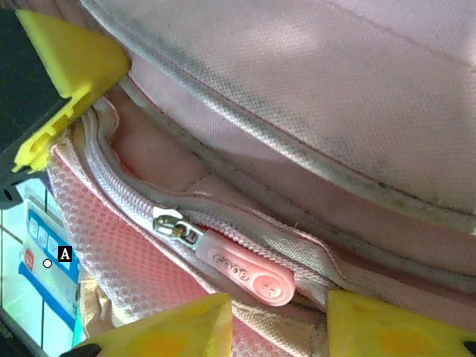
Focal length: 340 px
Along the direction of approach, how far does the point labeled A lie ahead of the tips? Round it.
Approx. 7 inches
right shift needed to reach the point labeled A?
No
